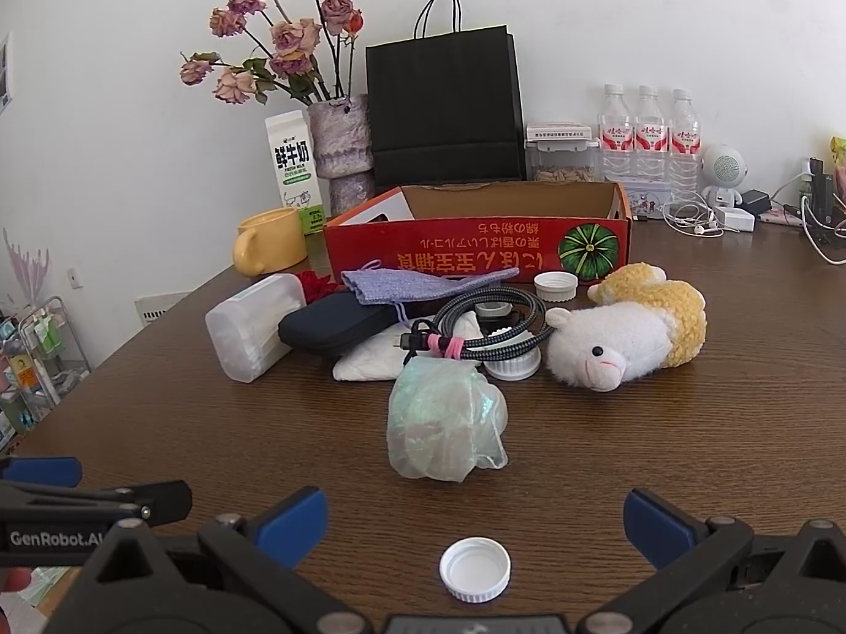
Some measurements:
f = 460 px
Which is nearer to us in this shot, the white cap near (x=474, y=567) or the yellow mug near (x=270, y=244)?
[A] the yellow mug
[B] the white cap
[B]
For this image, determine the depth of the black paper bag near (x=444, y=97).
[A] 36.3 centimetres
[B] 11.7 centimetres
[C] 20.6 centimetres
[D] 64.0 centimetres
[D]
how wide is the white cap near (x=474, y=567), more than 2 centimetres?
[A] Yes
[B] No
[A]
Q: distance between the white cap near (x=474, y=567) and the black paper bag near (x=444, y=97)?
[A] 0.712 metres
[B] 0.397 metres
[A]
